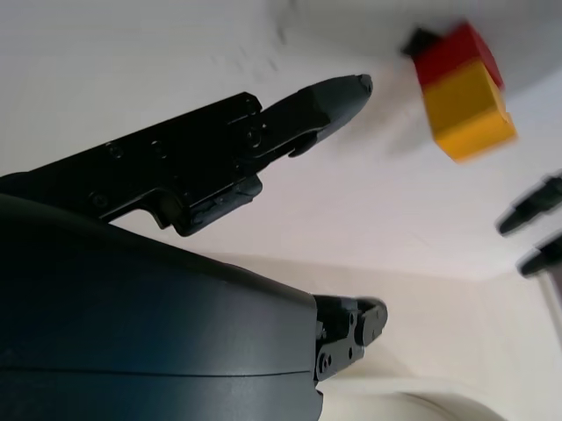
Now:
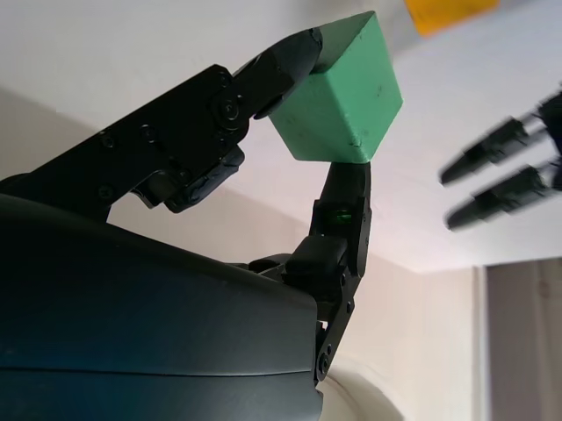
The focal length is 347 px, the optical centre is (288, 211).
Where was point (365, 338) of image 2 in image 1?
[451, 357]
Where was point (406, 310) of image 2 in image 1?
[479, 318]
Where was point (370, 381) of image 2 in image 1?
[468, 398]
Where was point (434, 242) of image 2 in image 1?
[489, 253]
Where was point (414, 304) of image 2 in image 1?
[485, 310]
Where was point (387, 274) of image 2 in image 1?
[451, 289]
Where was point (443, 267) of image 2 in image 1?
[502, 269]
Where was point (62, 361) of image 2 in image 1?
on the gripper
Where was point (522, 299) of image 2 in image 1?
out of view
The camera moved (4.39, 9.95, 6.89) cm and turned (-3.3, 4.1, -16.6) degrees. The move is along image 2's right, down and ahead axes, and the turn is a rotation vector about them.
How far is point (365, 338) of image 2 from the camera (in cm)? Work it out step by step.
Same point in image 1: (451, 357)
Lens distortion: small
Corrected for the turn = (451, 357) rotated by (3.3, -4.1, 16.6) degrees = (376, 366)
Parallax in y = 366 - 338 = 28 px
Pixels from centre = 366 - 211 = 155 px
Depth = (focal length * move down - pixels from centre * move ahead) / parallax = (347 * 9.95 - 155 * 6.89) / 28 = (3452.65 - 1067.95) / 28 = 2384.7 / 28 = 85.2 cm
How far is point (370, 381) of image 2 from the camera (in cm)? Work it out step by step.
Same point in image 1: (468, 398)
Lens distortion: small
Corrected for the turn = (468, 398) rotated by (3.3, -4.1, 16.6) degrees = (379, 406)
Parallax in y = 406 - 381 = 25 px
Pixels from centre = 406 - 211 = 195 px
Depth = (focal length * move down - pixels from centre * move ahead) / parallax = (347 * 9.95 - 195 * 6.89) / 25 = (3452.65 - 1343.55) / 25 = 2109.1 / 25 = 84.4 cm
